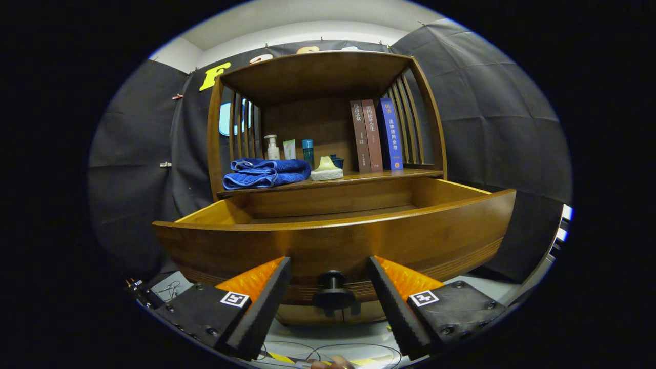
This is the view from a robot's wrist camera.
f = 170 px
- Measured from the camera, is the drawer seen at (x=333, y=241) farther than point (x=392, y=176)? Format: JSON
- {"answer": false}
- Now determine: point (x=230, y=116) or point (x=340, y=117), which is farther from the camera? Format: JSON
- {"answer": "point (x=340, y=117)"}
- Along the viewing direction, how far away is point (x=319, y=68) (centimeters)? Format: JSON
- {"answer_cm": 35.3}
